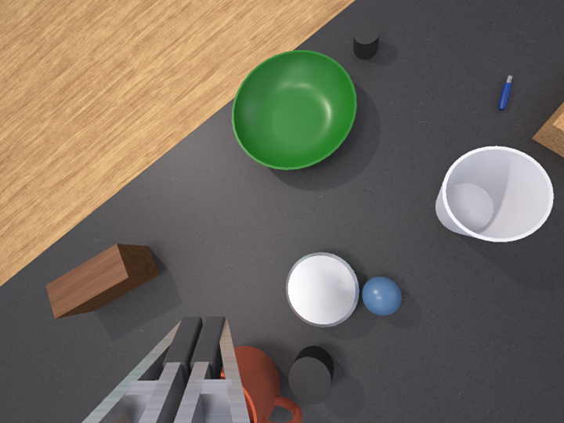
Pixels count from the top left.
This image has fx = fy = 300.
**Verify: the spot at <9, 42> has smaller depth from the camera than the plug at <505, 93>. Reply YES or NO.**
NO.

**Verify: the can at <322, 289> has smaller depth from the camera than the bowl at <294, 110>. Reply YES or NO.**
YES.

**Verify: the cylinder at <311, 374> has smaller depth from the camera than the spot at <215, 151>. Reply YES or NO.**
YES.

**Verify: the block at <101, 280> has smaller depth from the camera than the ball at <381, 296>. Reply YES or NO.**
NO.

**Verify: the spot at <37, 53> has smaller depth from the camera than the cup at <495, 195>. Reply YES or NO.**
NO.

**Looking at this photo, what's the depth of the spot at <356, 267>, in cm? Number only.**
37.7

